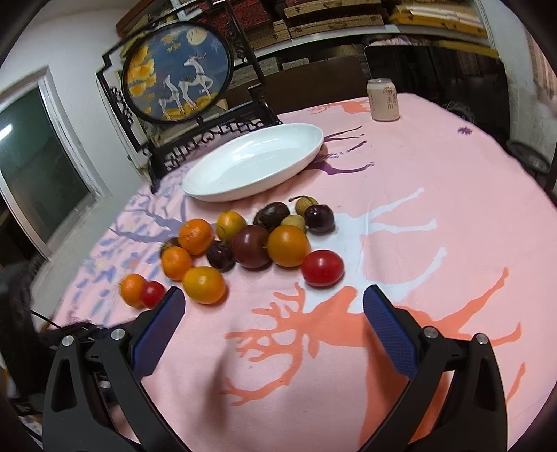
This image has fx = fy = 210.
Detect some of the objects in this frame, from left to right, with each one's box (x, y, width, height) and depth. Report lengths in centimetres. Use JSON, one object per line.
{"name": "yellow orange fruit", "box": [120, 274, 26, 34], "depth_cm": 19.8}
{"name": "round decorative screen", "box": [122, 23, 111, 100], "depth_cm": 40.1}
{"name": "red cherry tomato", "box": [140, 281, 26, 28], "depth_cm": 19.3}
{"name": "yellow orange fruit", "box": [161, 246, 31, 35], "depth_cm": 21.4}
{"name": "yellow orange fruit", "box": [178, 219, 36, 37], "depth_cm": 23.3}
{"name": "white oval plate", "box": [182, 124, 142, 78], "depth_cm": 38.5}
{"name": "yellow orange fruit", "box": [182, 267, 45, 37], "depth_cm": 17.3}
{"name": "dark purple fruit", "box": [206, 240, 30, 32], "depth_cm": 20.2}
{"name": "yellow orange fruit", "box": [216, 211, 31, 32], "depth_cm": 22.0}
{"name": "dark purple fruit", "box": [231, 225, 39, 44], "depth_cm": 18.7}
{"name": "dark purple fruit", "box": [253, 202, 37, 30], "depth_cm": 21.1}
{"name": "yellow orange fruit", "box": [267, 225, 44, 42], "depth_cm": 17.5}
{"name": "red cherry tomato", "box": [301, 250, 43, 37], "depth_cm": 15.4}
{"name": "dark purple fruit", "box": [304, 204, 31, 29], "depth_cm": 19.5}
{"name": "beige drink can", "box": [367, 78, 33, 44], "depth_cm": 32.7}

